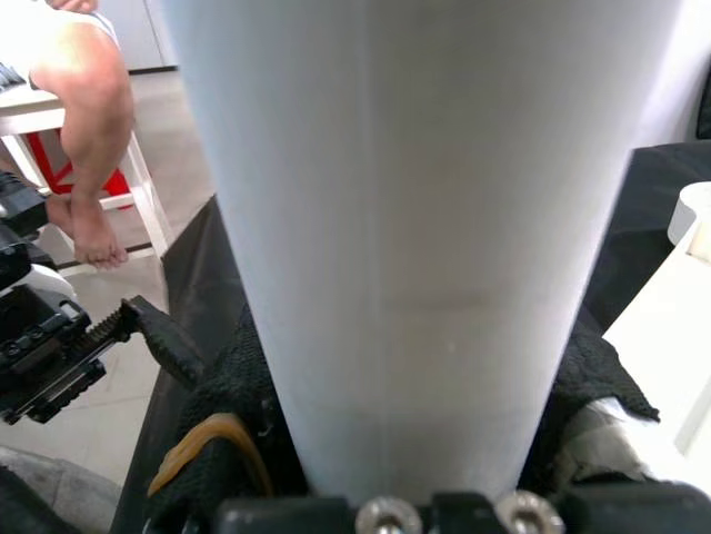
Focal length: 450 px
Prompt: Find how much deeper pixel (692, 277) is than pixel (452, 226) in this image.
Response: 0.253 m farther.

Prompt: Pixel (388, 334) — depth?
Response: Somewhere near 0.055 m.

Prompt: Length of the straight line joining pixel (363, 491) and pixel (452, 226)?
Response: 0.041 m

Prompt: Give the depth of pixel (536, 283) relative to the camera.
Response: About 0.053 m.

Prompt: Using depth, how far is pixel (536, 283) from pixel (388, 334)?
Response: About 0.018 m, straight-line.

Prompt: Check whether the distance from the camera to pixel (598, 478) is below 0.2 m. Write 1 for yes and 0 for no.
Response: 1

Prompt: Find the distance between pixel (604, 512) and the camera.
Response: 0.054 m or so.

